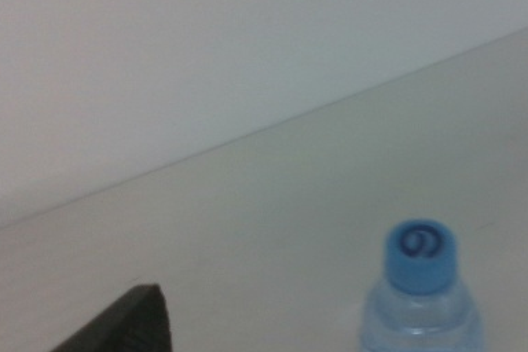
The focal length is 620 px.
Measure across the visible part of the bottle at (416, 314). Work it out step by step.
True size: about 5.2 cm
Opposite edges: (363, 314), (477, 314)
Apparent size = 477 - 363 = 114 px
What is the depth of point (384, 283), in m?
0.25
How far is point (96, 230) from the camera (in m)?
0.50
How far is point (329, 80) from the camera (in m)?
0.59
